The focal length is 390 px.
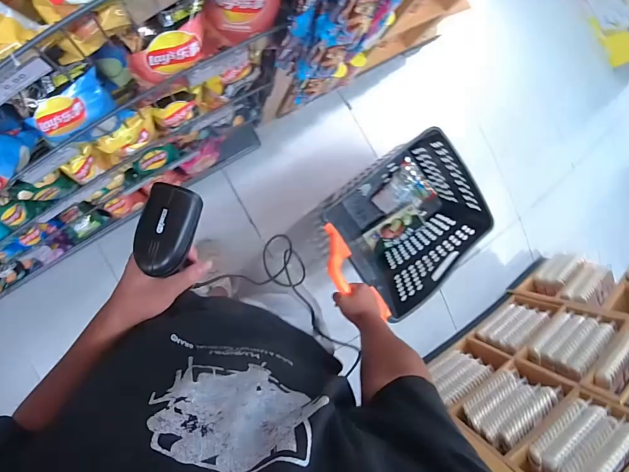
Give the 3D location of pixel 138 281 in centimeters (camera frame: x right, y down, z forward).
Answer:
(-20.1, 5.4, 41.4)

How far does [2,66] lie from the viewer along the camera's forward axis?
0.23 m

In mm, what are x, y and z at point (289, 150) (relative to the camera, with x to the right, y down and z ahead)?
(-91, -329, 1490)

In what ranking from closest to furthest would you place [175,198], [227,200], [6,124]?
[175,198] < [6,124] < [227,200]

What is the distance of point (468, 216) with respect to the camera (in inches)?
48.74

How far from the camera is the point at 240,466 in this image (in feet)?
0.82

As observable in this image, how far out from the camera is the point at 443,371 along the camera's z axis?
1.45 metres

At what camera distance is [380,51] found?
149.3cm

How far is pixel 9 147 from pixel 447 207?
138.2 cm

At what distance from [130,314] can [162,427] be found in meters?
0.18

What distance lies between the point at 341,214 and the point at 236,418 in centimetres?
121.4

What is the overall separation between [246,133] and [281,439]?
128.3 cm

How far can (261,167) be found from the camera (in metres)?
1.45

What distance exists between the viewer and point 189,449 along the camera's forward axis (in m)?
0.25

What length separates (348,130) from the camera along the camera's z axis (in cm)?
160.8

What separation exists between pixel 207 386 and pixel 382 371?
27.9 centimetres

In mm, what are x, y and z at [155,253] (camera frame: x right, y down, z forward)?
(-165, 19, 385)

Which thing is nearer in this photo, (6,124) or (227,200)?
(6,124)

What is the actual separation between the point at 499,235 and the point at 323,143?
0.98m

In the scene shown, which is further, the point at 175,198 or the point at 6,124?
the point at 6,124

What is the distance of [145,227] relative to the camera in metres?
0.39

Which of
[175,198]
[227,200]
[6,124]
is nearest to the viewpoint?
[175,198]
